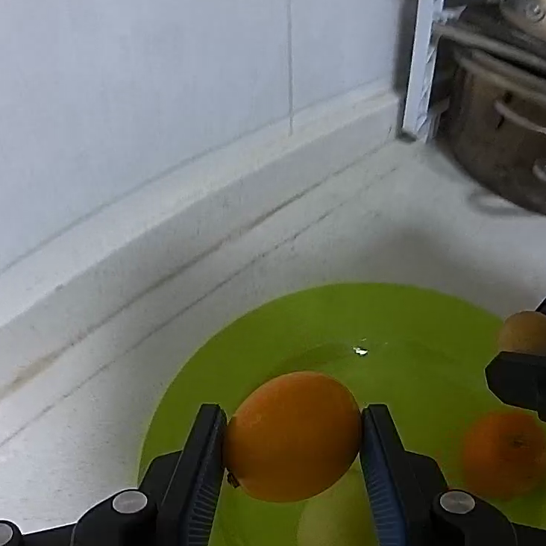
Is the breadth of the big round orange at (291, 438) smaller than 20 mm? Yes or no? No
